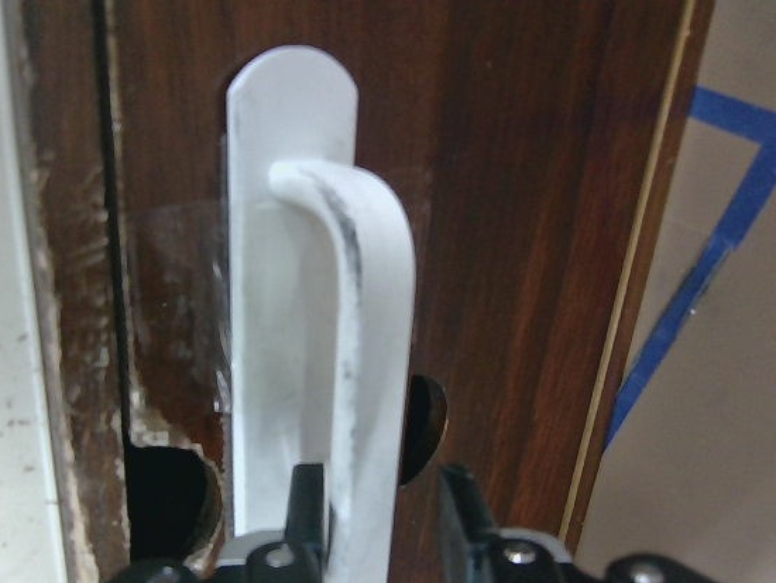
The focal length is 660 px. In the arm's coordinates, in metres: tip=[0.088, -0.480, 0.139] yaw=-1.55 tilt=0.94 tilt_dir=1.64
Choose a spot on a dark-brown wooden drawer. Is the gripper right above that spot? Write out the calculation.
Dark-brown wooden drawer: at (522, 211)
Where the gripper would land: (683, 385)
Gap right in the image ≈ -0.014 m
Gap up in the image ≈ 0.064 m
Image right, in the arm's axes = (cos(yaw), sin(yaw)) = (cos(-1.55), sin(-1.55)) = (0.021, -1.000)
Image up, in the arm's axes = (-sin(yaw), cos(yaw)) = (1.000, 0.021)
Move = gap right · image right + gap up · image up = -0.014 · (0.021, -1.000) + 0.064 · (1.000, 0.021) = (0.064, 0.015) m
New position = tip + move = (0.088, -0.480) + (0.064, 0.015) = (0.152, -0.465) m
Length of the move = √(0.064² + 0.015²) = 0.066 m
Lined up (within 0.02 m)? 0.066 ≥ 0.02, so no
